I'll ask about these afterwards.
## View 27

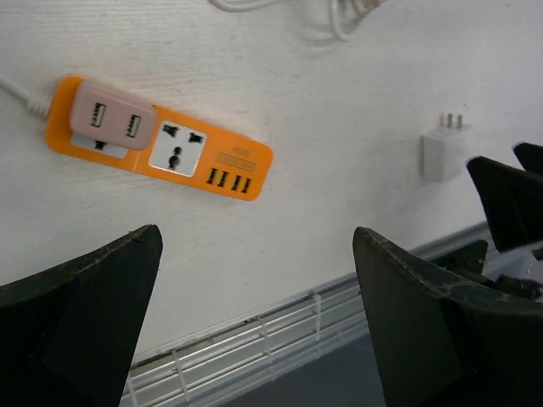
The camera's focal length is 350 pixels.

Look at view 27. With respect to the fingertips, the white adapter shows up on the right side of the frame.
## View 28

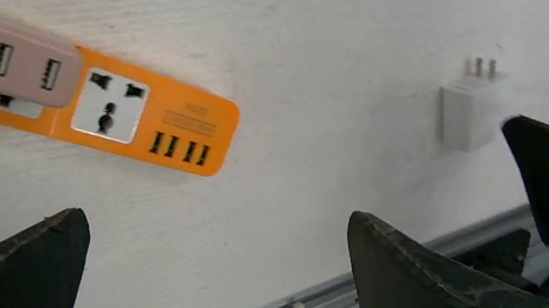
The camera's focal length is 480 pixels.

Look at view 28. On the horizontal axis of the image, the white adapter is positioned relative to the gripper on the right.
